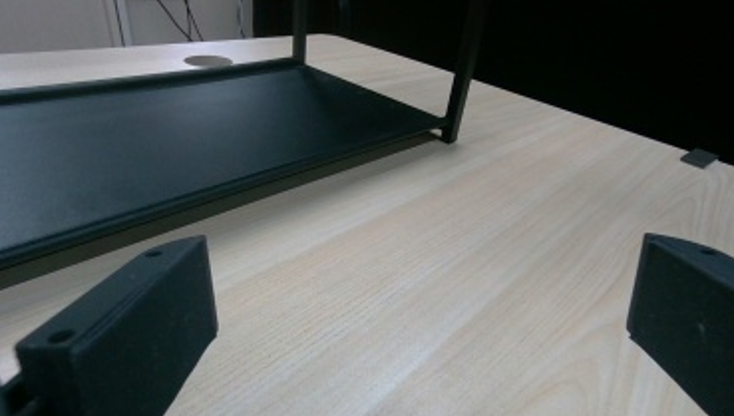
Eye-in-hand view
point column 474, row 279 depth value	185 millimetres.
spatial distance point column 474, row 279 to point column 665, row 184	201 millimetres.
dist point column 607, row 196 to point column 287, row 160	200 millimetres.
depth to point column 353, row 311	163 millimetres.
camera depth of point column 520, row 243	212 millimetres.
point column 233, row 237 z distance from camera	195 millimetres.
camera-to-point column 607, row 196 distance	268 millimetres.
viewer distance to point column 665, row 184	293 millimetres.
